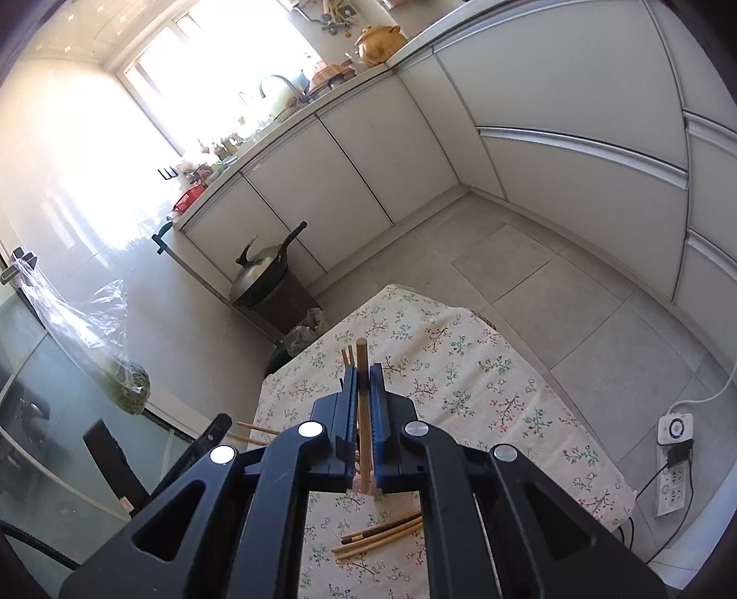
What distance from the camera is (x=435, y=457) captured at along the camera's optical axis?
0.067 meters

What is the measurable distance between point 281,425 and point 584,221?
36.48 inches

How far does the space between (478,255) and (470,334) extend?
618mm

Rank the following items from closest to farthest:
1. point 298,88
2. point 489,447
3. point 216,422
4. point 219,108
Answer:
1. point 216,422
2. point 489,447
3. point 298,88
4. point 219,108

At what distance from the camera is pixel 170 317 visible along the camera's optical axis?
2.616 feet

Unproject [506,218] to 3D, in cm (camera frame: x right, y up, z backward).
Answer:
(58.7, 35.7, -102.6)

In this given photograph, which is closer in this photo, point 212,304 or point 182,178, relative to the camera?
point 212,304

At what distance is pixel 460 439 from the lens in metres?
0.354

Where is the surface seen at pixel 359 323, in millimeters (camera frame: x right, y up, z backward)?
(-10, -43, -655)

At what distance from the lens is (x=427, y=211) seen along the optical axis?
4.364 ft

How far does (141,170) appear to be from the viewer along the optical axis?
965 mm

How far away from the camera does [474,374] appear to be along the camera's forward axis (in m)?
0.408

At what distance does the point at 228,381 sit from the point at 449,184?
1302 mm

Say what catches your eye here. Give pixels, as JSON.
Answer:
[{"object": "wooden chopstick", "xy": [363, 415]}]

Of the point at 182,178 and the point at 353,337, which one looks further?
the point at 182,178

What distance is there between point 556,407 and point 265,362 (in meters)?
1.131

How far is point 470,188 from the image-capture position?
49.99 inches

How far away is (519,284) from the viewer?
791 mm
